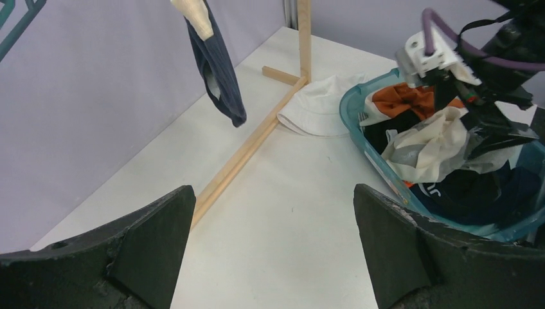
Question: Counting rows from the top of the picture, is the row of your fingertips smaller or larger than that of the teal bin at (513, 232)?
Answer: The row number is smaller for the fingertips.

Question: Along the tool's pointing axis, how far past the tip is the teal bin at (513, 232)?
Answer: I'd say 80 millimetres.

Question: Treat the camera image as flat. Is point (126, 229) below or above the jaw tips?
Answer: In the camera image, point (126, 229) is below the jaw tips.

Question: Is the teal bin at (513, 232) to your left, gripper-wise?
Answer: No.

